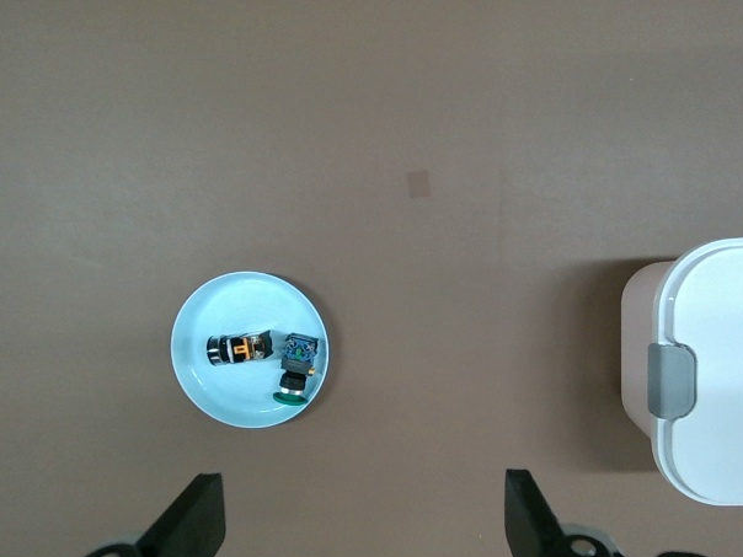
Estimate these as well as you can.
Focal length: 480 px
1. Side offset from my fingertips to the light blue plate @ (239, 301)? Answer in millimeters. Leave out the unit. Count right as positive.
-177
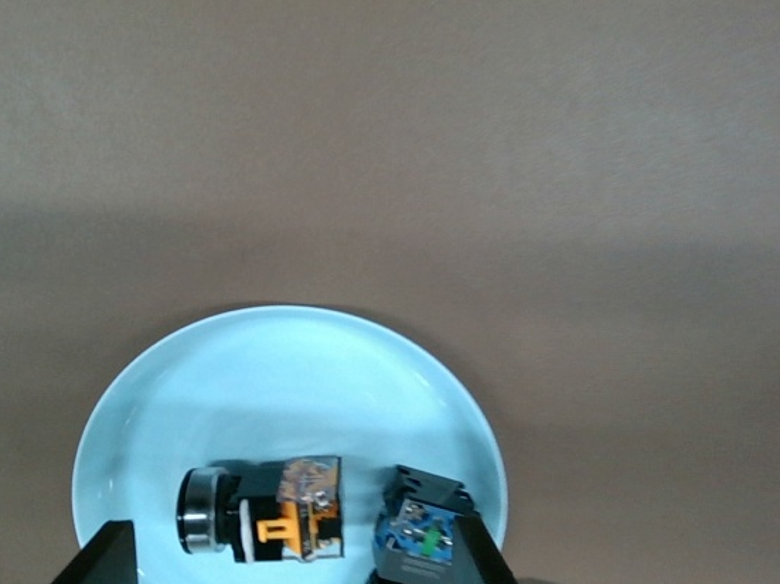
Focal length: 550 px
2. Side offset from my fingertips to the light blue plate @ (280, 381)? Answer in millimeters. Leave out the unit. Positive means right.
-12
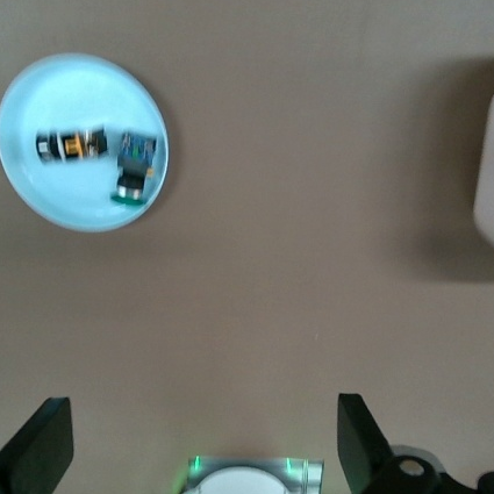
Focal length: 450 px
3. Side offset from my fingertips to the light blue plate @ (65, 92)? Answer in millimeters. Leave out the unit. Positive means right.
-172
